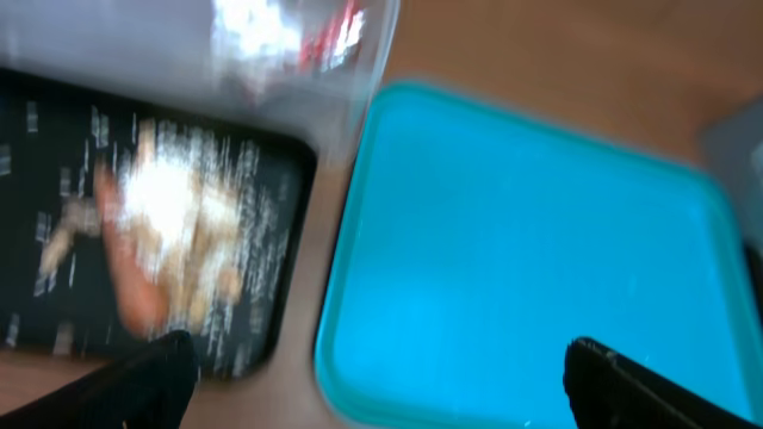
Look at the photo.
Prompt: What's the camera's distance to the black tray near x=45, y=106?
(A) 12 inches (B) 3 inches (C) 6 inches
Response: A

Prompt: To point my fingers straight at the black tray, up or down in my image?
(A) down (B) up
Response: B

